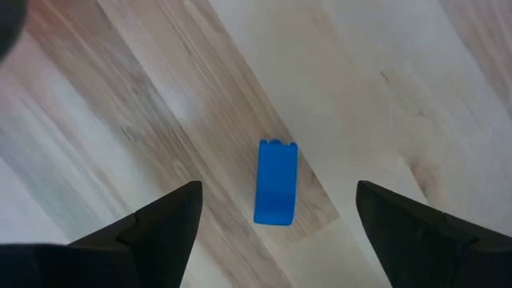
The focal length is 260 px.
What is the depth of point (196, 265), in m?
0.143
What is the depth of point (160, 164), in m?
0.133
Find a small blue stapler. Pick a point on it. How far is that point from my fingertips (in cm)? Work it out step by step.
Where the fingertips would meet: pixel (281, 192), depth: about 11.0 cm
Small blue stapler: pixel (278, 183), depth: about 11.4 cm
Forward = object depth - fingertip depth = 11.4 - 11.0 = 0.4 cm
Right of the fingertips: about -0.1 cm
Down from the fingertips: about -0.3 cm
Straight-line distance = sqrt(forward^2 + right^2 + down^2) = sqrt(0.4^2 + (-0.1)^2 + (-0.3)^2) = 0.5 cm
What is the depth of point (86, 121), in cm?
12.8
